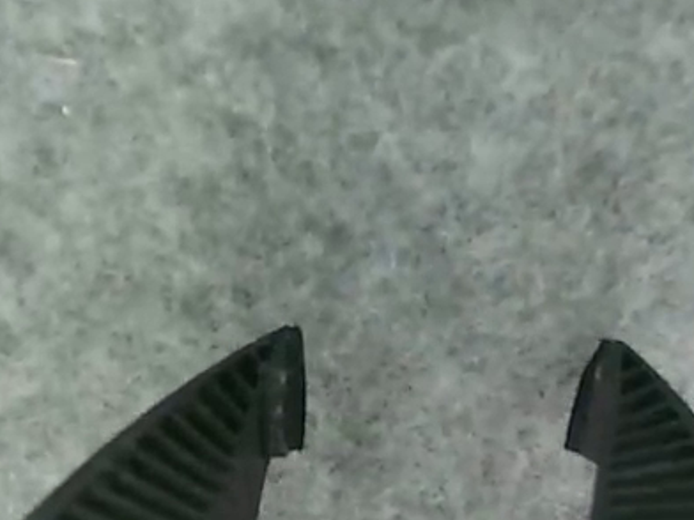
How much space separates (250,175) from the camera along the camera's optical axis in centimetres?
11.5

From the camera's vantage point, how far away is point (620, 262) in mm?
119

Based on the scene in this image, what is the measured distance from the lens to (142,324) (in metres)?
0.125

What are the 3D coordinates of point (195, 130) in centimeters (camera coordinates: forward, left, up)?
(11.3, 2.1, 1.8)

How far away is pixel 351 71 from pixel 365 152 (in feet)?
0.038

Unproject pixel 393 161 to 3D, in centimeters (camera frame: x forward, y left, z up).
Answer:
(11.4, -0.7, 1.4)

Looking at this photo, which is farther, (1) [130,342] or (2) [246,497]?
(1) [130,342]

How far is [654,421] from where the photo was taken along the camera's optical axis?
0.104 m

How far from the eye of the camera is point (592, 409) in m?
0.111

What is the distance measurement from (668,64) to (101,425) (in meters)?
0.102

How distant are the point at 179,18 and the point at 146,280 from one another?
0.129 ft

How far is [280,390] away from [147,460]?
0.022 metres

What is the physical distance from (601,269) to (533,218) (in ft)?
0.044

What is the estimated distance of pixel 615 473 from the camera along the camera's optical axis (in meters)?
0.097

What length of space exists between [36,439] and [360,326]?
0.186 ft

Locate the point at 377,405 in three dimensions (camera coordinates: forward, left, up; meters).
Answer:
(0.129, -0.005, -0.023)

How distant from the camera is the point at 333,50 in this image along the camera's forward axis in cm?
10.8

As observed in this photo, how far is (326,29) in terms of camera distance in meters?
0.107

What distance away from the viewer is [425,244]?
4.67 inches
